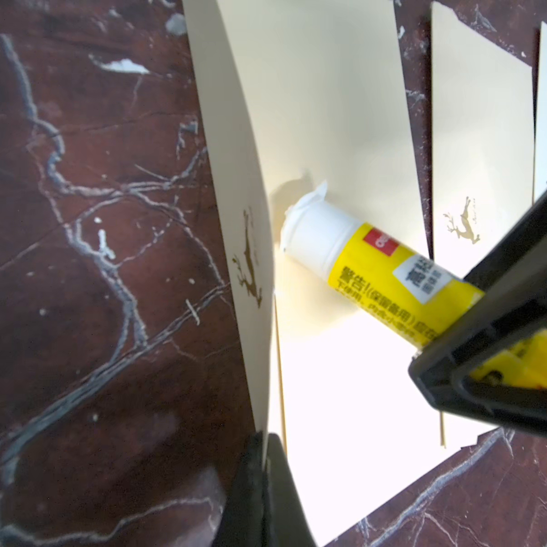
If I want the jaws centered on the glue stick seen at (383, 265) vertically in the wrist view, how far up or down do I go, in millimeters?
up 46mm
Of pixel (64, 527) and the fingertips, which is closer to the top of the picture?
the fingertips
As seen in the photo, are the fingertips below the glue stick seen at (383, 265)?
yes
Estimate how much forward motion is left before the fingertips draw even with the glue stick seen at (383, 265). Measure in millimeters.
approximately 25mm
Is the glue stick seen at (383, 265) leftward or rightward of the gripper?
right
